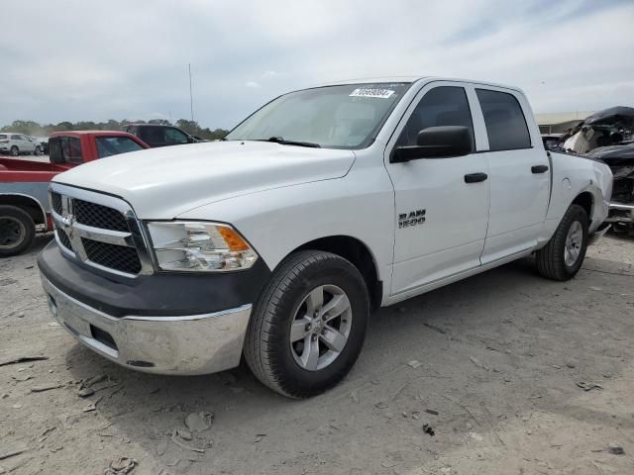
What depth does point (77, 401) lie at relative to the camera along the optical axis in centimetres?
271

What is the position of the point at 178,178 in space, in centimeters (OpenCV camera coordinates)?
(-68, -29, 238)

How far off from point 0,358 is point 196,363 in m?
1.79

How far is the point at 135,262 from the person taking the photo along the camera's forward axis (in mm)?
2334

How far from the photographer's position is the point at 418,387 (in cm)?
290

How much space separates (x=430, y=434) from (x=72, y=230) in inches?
86.0

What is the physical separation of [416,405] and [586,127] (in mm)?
9731

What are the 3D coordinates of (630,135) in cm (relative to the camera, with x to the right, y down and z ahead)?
(651, -213, 1002)

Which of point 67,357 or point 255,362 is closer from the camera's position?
point 255,362

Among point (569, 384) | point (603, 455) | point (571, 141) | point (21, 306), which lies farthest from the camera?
point (571, 141)

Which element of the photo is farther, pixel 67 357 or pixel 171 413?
pixel 67 357

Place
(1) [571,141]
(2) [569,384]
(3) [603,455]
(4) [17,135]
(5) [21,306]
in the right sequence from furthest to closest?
(4) [17,135]
(1) [571,141]
(5) [21,306]
(2) [569,384]
(3) [603,455]

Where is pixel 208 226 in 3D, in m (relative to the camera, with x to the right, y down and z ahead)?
(-0.50, -0.05, 2.22)

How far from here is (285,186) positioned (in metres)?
2.52

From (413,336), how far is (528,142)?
6.74 ft

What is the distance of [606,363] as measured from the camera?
324cm

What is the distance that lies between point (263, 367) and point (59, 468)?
101cm

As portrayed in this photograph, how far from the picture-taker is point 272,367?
247 centimetres

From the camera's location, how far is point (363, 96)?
3.38 meters

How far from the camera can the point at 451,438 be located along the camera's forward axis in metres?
2.43

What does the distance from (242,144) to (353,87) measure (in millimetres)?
936

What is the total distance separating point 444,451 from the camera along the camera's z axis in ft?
7.66
